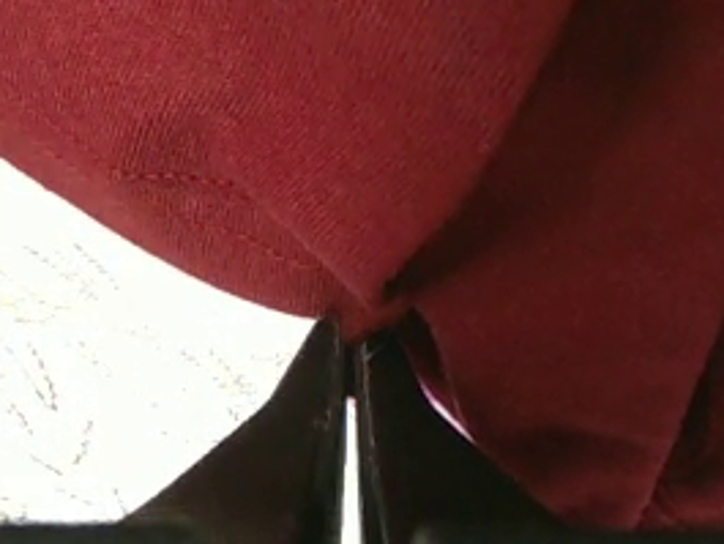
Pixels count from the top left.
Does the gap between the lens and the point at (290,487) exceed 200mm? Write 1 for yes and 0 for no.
0
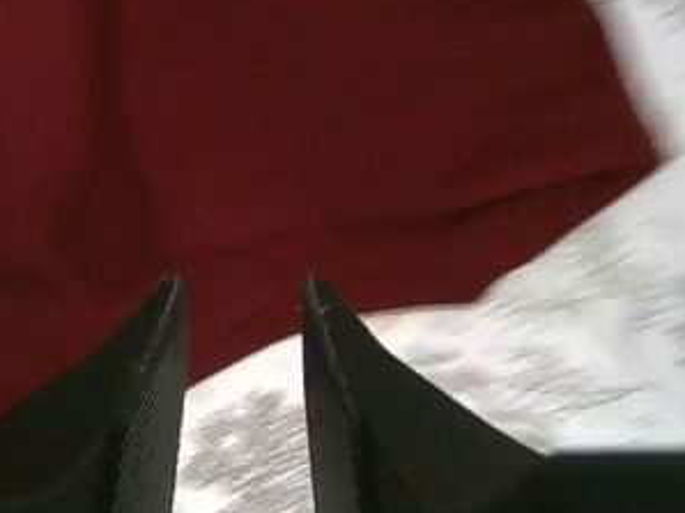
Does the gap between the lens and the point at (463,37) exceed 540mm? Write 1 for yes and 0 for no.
0
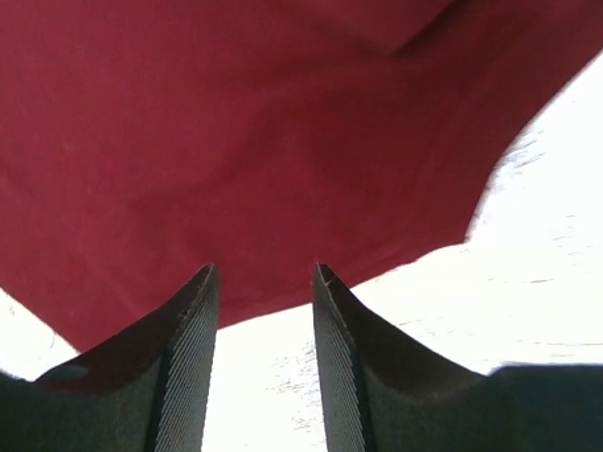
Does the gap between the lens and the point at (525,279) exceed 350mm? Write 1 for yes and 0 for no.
0
